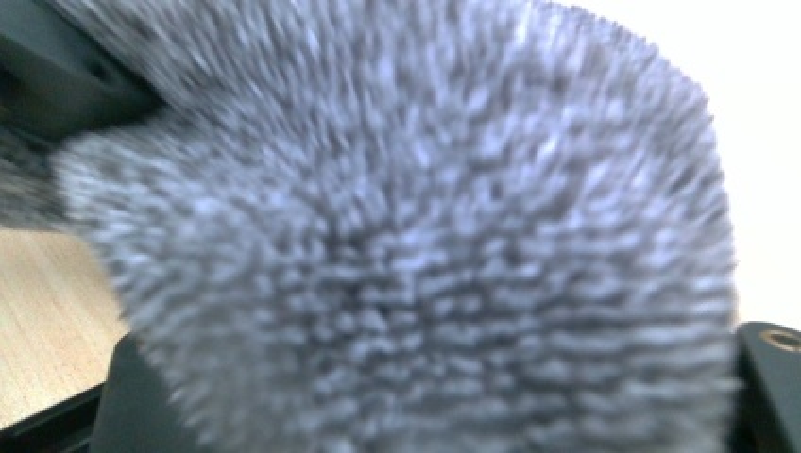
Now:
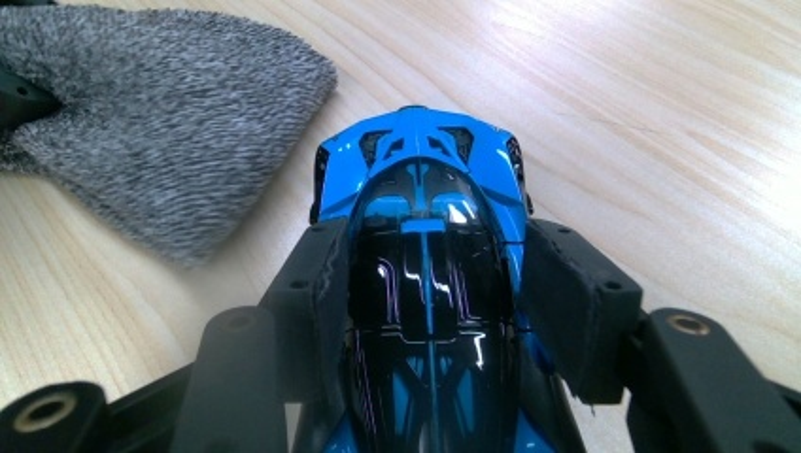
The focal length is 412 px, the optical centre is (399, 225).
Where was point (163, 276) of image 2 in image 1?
hidden
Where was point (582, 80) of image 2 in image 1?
out of view
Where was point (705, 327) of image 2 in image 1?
on the gripper
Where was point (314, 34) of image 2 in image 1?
out of view
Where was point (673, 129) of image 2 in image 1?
out of view
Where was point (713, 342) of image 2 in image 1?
on the gripper
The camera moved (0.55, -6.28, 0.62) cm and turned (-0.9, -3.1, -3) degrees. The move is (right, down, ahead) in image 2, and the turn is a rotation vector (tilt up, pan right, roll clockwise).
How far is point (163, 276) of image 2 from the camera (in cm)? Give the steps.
Match in image 1: hidden, so can't triangulate
Depth ≈ 13.9 cm
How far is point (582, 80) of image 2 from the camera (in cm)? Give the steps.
Match in image 1: out of view, so can't triangulate
Depth ≈ 17.9 cm
